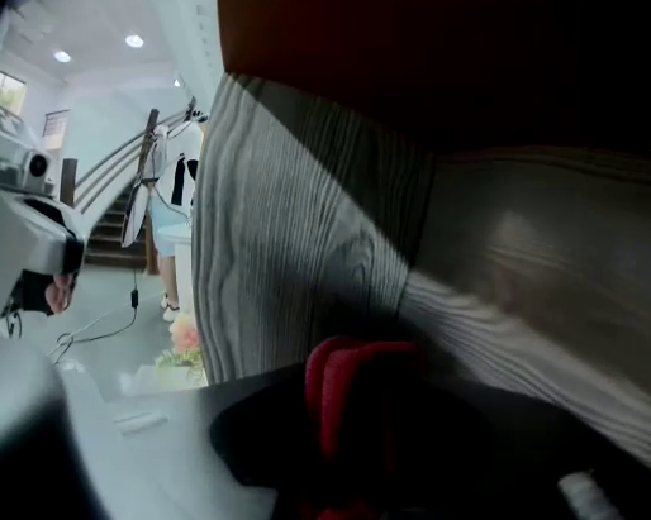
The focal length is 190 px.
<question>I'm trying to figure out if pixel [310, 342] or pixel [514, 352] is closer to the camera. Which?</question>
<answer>pixel [514, 352]</answer>
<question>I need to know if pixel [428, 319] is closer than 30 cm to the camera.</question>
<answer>yes</answer>
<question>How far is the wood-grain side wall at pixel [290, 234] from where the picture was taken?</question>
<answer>9.6 cm</answer>
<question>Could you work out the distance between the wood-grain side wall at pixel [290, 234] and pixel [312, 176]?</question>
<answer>3.1 cm</answer>
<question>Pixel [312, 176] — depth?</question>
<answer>9.1 cm</answer>
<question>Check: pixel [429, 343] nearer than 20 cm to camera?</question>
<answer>yes</answer>
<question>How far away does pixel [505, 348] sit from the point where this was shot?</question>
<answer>6.3 cm</answer>
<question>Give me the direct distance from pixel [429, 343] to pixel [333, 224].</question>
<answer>9.7 cm</answer>
